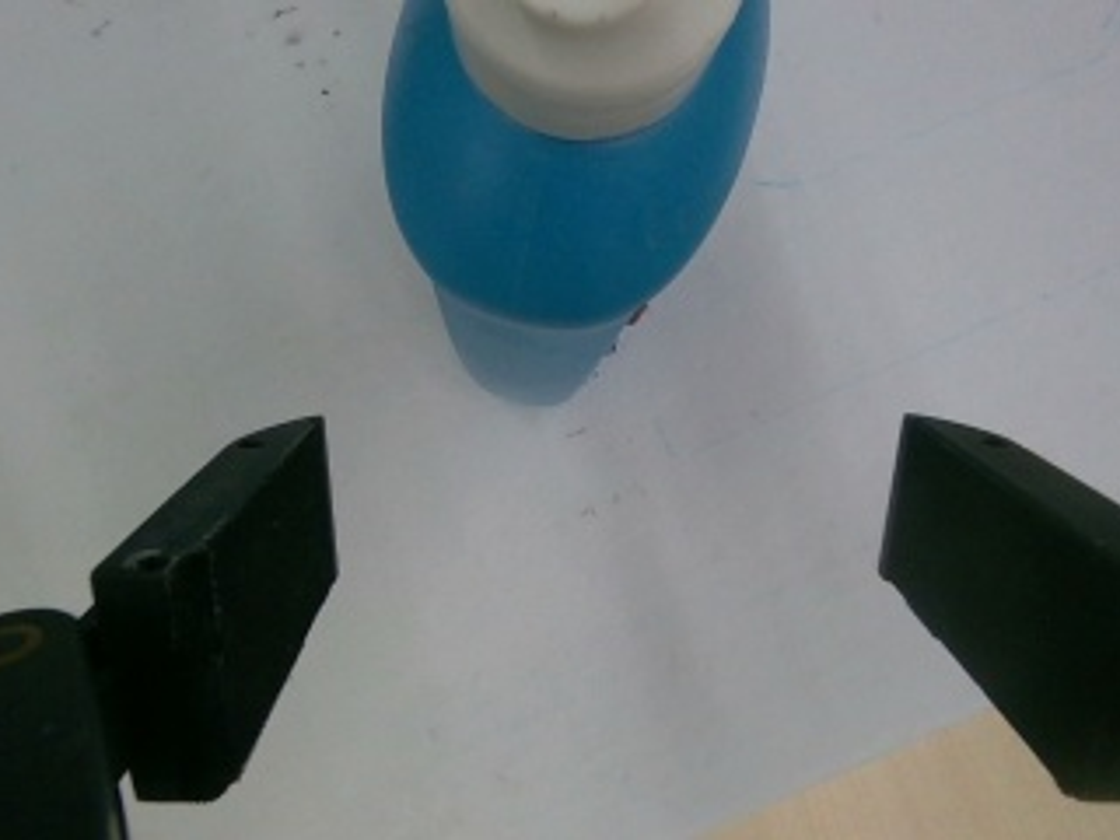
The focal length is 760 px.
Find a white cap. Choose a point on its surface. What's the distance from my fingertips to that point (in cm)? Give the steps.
Where the fingertips would meet: at (597, 463), depth ≈ 11.2 cm
White cap: at (586, 64), depth ≈ 8.0 cm
Ahead = object depth - fingertip depth = 8.0 - 11.2 = -3.2 cm
Right of the fingertips ≈ -0.4 cm
Down from the fingertips ≈ -4.4 cm
Straight-line distance = √(ahead² + right² + down²) = √((-3.2)² + (-0.4)² + (-4.4)²) = 5.5 cm
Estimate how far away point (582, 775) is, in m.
0.26
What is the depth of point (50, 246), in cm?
26.2
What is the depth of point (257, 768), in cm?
25.5
